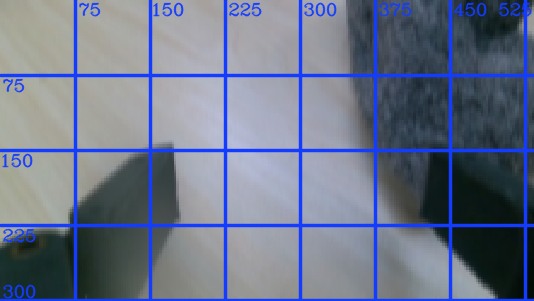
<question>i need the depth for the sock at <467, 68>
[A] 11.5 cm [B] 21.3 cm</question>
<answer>[A] 11.5 cm</answer>
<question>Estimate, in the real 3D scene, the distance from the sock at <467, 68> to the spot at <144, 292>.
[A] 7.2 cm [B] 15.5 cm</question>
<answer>[B] 15.5 cm</answer>
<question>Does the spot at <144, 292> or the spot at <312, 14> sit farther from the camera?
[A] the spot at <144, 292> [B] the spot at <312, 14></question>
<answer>[B] the spot at <312, 14></answer>
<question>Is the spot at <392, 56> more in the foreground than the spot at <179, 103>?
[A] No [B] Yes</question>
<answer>[B] Yes</answer>
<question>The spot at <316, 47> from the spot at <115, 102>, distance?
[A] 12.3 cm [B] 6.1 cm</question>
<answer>[A] 12.3 cm</answer>
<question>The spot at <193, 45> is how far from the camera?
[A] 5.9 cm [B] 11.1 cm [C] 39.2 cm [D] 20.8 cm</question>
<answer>[D] 20.8 cm</answer>
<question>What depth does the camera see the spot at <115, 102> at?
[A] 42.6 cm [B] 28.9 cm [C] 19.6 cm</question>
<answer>[C] 19.6 cm</answer>
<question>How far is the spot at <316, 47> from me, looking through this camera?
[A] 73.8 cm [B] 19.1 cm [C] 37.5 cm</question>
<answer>[B] 19.1 cm</answer>
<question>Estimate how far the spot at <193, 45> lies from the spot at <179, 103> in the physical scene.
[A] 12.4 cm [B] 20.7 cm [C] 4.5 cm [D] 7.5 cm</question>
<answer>[C] 4.5 cm</answer>
